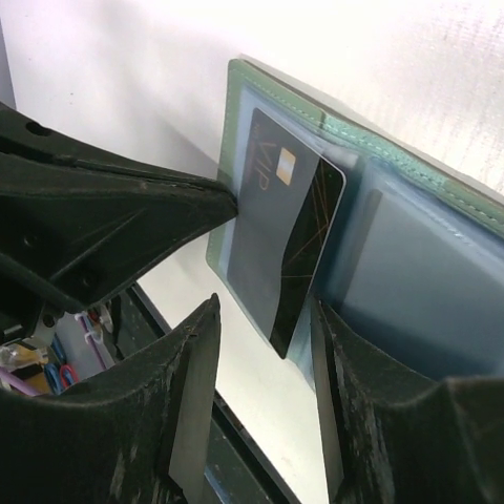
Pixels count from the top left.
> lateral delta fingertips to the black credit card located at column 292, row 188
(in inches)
0.4in to the right.
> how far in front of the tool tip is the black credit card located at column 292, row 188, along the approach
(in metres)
0.032m.
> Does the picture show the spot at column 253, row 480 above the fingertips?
No.
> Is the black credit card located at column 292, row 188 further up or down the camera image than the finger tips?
Up.
